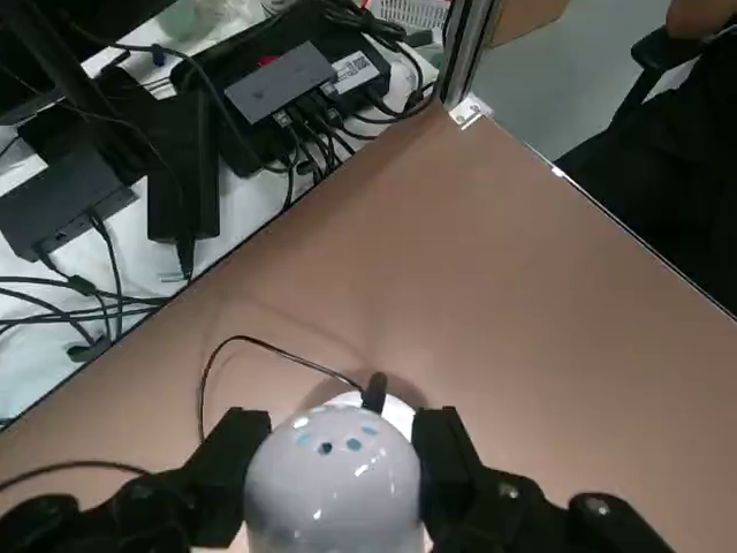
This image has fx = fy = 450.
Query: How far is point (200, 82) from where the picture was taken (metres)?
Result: 0.57 m
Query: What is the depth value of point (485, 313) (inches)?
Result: 22 in
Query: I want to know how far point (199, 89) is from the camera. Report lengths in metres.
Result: 0.55 m
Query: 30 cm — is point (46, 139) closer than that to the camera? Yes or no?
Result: no
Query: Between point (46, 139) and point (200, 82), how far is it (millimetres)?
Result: 239 mm
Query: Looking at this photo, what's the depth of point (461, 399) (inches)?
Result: 20 in
